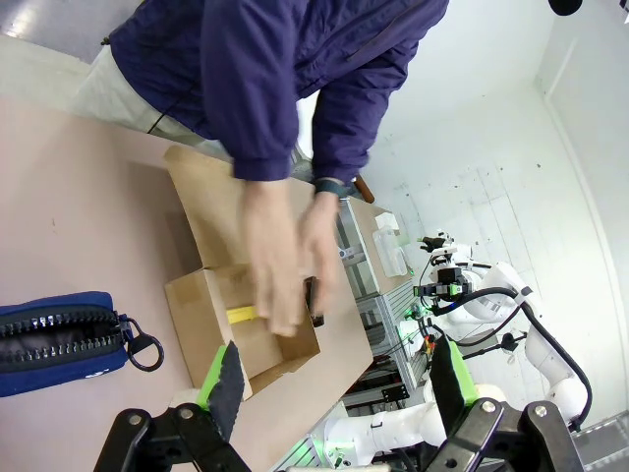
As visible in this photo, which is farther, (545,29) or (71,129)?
(545,29)

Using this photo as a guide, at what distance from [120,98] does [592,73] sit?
3128 millimetres

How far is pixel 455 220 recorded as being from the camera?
3.184 m

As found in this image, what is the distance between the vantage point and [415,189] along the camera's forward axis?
10.896 feet

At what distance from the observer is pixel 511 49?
2.251m

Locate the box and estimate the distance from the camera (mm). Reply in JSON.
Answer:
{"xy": [201, 306], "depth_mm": 447}

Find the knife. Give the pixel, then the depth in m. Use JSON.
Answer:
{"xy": [241, 314], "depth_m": 0.594}

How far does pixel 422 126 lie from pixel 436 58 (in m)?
1.045

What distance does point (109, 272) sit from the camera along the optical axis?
0.404 m

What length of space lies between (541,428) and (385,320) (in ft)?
6.265

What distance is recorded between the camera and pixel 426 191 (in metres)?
3.285

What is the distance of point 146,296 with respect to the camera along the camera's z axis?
1.464ft

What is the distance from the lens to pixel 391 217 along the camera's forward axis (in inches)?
95.98

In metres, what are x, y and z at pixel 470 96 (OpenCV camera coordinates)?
(1.443, -1.348, 2.917)

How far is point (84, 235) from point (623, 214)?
3.522 meters

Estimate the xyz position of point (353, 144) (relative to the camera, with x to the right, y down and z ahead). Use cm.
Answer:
(7.0, -18.2, 64.5)

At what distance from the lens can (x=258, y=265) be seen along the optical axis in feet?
1.421

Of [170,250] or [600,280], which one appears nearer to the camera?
[170,250]

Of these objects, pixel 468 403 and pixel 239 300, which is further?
pixel 239 300
